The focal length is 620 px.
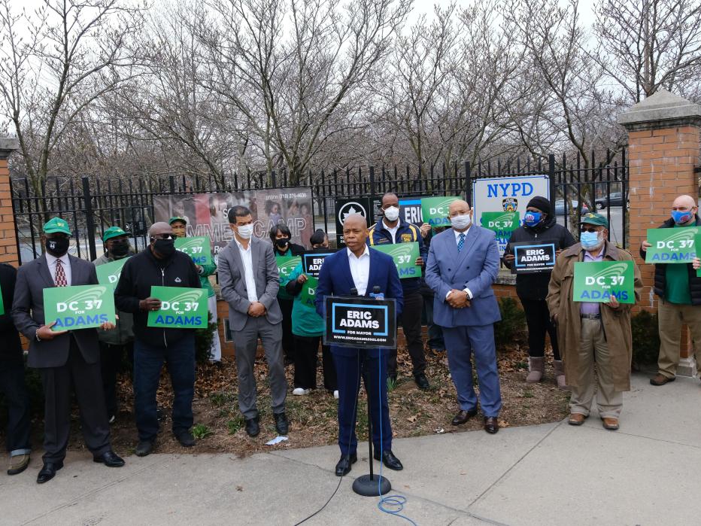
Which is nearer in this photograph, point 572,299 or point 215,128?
point 572,299

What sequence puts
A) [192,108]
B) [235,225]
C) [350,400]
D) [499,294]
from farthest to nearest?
[192,108]
[499,294]
[235,225]
[350,400]

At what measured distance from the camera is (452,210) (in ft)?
18.3

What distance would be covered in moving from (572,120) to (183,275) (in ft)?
38.3

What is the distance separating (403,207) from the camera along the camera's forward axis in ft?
27.7

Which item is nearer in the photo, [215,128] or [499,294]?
[499,294]

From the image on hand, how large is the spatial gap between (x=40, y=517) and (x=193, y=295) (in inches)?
79.1

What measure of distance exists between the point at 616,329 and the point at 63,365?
15.5ft

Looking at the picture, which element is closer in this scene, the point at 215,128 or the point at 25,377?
the point at 25,377

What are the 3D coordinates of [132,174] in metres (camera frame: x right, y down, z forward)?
(-5.18, -2.11, 14.57)

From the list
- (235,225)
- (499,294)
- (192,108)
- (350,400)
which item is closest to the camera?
(350,400)

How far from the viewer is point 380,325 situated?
4.24 m

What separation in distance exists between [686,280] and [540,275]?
4.52 feet

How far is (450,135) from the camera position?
14.9 meters

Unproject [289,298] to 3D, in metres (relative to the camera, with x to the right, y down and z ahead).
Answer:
(-0.68, 0.40, 6.91)

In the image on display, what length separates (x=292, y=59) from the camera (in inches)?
511

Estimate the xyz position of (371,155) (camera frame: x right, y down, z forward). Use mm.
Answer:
(574, -2910, 16755)

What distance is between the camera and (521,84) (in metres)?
14.2

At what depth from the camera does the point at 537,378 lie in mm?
6939

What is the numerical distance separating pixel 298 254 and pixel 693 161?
459cm

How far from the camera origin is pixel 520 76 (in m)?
14.3

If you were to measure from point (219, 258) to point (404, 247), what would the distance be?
2031 mm

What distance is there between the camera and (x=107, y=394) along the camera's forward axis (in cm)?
605
